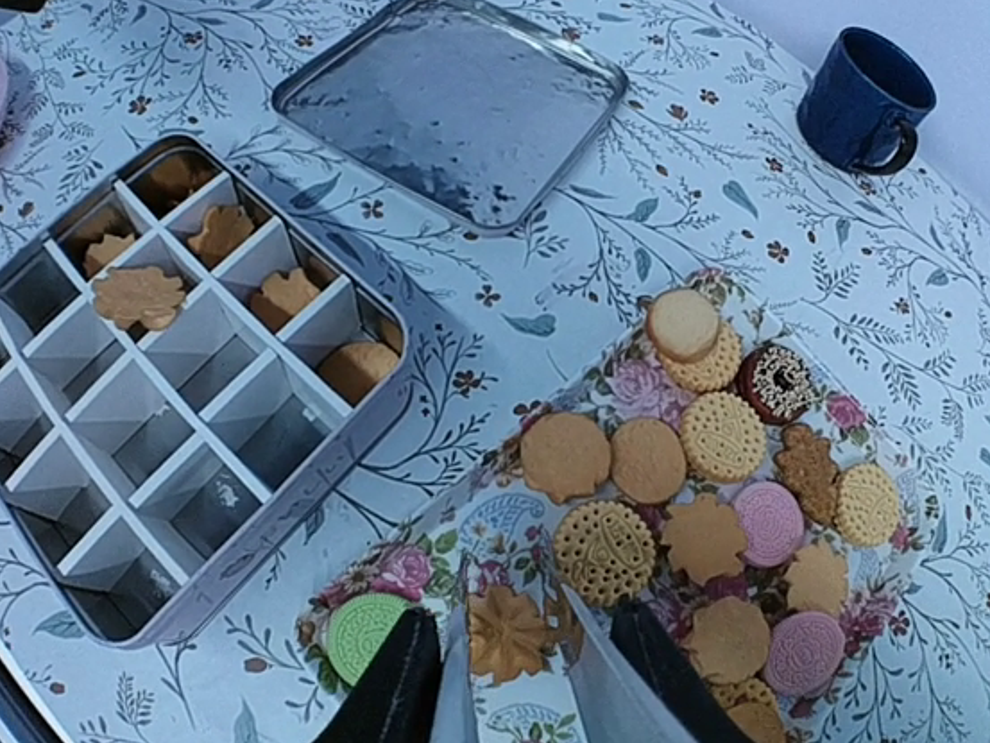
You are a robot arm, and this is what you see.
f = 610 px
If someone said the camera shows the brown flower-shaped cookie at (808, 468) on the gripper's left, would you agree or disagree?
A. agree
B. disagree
B. disagree
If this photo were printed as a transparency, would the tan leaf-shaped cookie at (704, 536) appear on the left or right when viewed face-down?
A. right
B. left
B. left
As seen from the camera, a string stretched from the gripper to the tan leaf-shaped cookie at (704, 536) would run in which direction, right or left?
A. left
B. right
B. right
